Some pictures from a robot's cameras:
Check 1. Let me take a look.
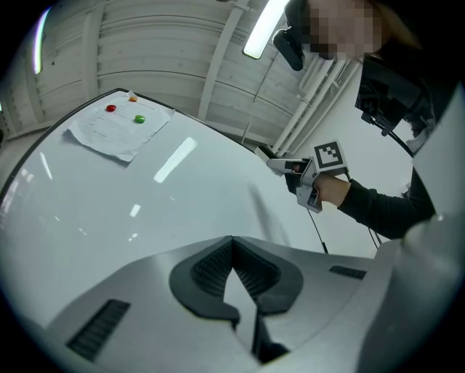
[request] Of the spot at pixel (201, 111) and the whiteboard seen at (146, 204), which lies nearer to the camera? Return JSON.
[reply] {"value": "whiteboard seen at (146, 204)"}
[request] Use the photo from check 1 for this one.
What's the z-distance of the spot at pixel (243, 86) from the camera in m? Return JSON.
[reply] {"value_m": 1.170}
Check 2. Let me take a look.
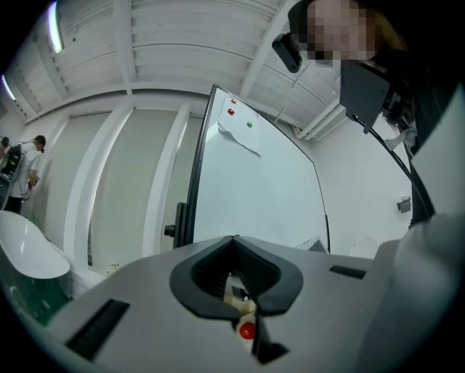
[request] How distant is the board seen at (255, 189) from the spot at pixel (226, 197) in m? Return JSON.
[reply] {"value_m": 0.120}
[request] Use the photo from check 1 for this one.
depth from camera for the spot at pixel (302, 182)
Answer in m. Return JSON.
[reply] {"value_m": 0.227}
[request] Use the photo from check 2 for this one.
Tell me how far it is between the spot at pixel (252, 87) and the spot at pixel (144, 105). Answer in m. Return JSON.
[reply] {"value_m": 1.613}
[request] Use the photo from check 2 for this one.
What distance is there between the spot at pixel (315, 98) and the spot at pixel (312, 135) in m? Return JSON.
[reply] {"value_m": 0.659}
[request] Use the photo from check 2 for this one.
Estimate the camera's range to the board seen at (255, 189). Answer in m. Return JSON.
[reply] {"value_m": 0.361}
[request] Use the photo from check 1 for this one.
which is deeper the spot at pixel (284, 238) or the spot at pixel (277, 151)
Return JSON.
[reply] {"value": "spot at pixel (277, 151)"}
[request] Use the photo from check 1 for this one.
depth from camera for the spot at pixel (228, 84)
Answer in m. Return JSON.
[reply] {"value_m": 1.127}
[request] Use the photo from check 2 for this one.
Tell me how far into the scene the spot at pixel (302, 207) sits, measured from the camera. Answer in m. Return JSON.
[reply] {"value_m": 0.556}
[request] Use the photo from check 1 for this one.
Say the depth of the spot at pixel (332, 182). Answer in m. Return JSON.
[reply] {"value_m": 0.191}
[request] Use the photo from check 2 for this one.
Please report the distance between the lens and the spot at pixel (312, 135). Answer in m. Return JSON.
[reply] {"value_m": 1.606}
